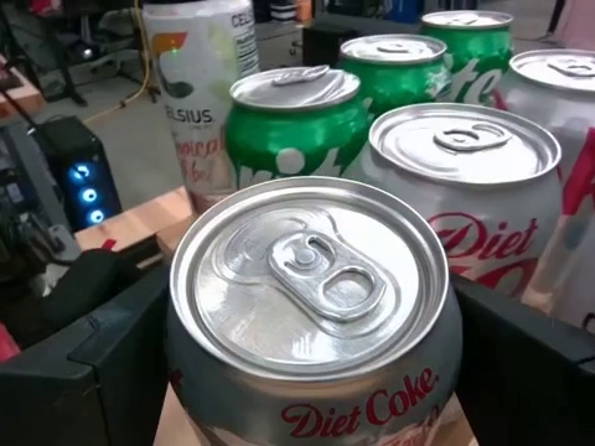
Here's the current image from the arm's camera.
farther from camera (pixel (521, 197) vs pixel (24, 92)):
pixel (24, 92)
lens-to-pixel (92, 48) distance (centimeters):
356.1
pixel (136, 51) vs pixel (160, 294) closest:
pixel (160, 294)
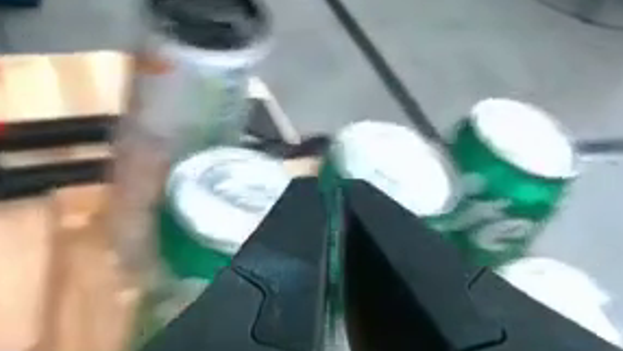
farther from camera (pixel (133, 195) vs pixel (606, 203)):
pixel (606, 203)
lens-to-pixel (567, 99) distance (centimeters):
255.0
pixel (367, 325) vs pixel (290, 88) closest:
pixel (367, 325)
